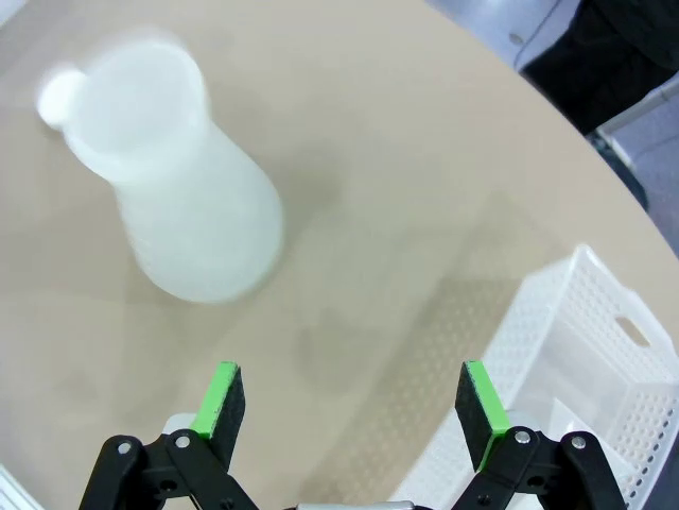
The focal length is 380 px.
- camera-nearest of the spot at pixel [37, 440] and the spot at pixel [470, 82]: The spot at pixel [37, 440].
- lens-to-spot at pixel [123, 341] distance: 24.0 centimeters.
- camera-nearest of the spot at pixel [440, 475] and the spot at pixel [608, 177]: The spot at pixel [440, 475].
